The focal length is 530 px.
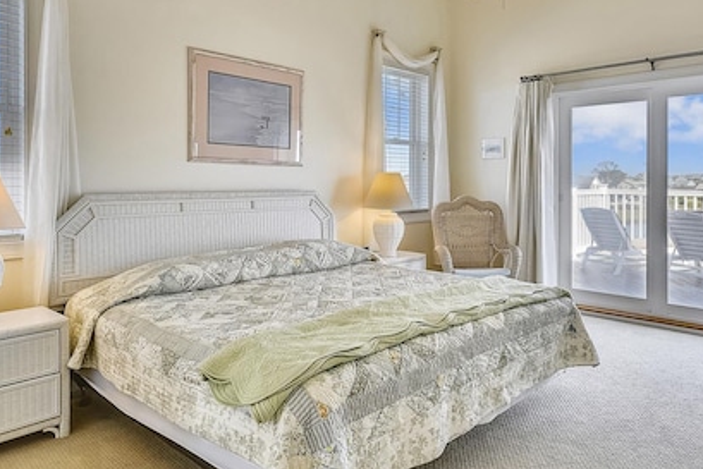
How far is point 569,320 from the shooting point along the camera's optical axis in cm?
295

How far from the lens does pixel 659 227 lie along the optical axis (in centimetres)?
433

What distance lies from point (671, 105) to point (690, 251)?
1213 mm

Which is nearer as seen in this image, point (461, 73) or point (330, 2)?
point (330, 2)

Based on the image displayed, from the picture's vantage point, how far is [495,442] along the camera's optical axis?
8.38 feet

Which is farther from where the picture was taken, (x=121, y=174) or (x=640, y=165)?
(x=640, y=165)

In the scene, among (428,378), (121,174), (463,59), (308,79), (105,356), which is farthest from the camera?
(463,59)

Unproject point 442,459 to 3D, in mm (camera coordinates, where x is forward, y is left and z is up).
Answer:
(2404, -404, -971)

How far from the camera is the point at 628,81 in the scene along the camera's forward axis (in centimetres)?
429

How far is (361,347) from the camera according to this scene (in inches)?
75.6

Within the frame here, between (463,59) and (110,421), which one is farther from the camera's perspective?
(463,59)

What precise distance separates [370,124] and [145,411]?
3.06 meters

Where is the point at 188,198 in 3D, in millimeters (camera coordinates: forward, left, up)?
(3556, 1069, 250)

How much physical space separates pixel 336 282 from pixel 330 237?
4.25ft

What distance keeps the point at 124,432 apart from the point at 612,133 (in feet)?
14.1

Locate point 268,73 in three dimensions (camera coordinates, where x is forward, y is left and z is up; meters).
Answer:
(3.97, 0.62, 1.24)

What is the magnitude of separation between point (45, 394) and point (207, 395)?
1.14 metres

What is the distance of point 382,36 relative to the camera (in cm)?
467

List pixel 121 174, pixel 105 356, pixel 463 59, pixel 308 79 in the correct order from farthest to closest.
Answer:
1. pixel 463 59
2. pixel 308 79
3. pixel 121 174
4. pixel 105 356

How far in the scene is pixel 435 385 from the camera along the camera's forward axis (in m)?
2.13

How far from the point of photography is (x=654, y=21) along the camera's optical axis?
4.08m

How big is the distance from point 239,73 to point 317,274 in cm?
158

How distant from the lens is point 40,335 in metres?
2.59
